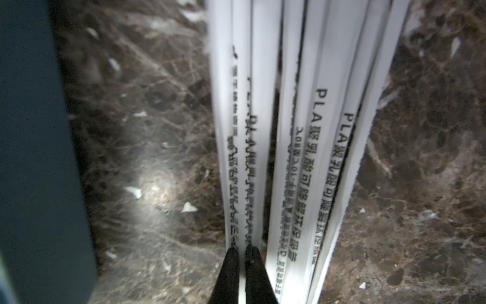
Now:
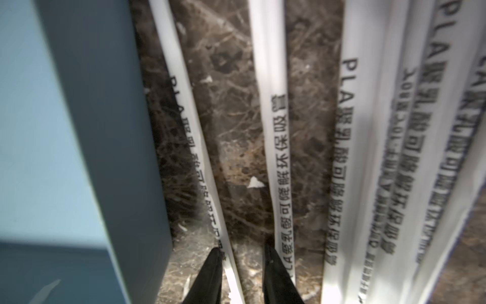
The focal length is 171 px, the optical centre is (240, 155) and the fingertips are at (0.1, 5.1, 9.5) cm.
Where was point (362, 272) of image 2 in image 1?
[276, 277]
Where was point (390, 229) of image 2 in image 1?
[293, 242]
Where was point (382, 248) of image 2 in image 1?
[288, 257]
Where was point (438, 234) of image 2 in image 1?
[325, 242]
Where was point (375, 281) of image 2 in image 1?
[285, 282]
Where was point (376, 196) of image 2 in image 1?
[283, 216]
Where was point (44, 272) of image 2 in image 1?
out of view
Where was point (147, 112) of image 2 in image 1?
[71, 138]
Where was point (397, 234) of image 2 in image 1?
[297, 246]
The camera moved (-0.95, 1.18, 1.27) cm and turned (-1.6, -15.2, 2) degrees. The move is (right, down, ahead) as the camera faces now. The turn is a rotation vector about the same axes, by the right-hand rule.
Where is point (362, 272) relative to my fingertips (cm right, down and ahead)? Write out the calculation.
In image 1: (276, 277)
Lens distortion: small
Corrected for the turn = (276, 277) rotated by (1.6, 15.2, -2) degrees = (331, 280)
Shift in x = 331 - 362 = -31 px
Pixels from centre = 331 - 240 = 91 px
Depth = (focal length × move right - pixels from centre × move ahead) / shift = (171 × (-0.95) - 91 × 1.27) / (-31) = (-162.45 - 115.57) / (-31) = -278.02 / (-31) = 9.0 cm
Right of the camera ≈ 6.5 cm
Down from the camera ≈ 5.7 cm
Offset = (right, down, depth) - fingertips = (6.5, 5.7, 9.0) - (0.1, 5.1, 9.5) = (6.4, 0.6, -0.5) cm
Would the fingertips close on that exact spot? no
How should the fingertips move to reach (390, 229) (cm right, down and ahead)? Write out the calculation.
In image 1: (293, 242)
Lens distortion: small
Corrected for the turn = (293, 242) rotated by (1.6, 15.2, -2) degrees = (351, 244)
Shift in x = 351 - 390 = -39 px
Pixels from centre = 351 - 240 = 111 px
Depth = (focal length × move right - pixels from centre × move ahead) / shift = (171 × (-0.95) - 111 × 1.27) / (-39) = (-162.45 - 140.97) / (-39) = -303.42 / (-39) = 7.8 cm
Right of the camera ≈ 6.8 cm
Down from the camera ≈ 3.1 cm
Offset = (right, down, depth) - fingertips = (6.8, 3.1, 7.8) - (0.1, 5.1, 9.5) = (6.7, -2.0, -1.7) cm
Would the fingertips close on that exact spot? no
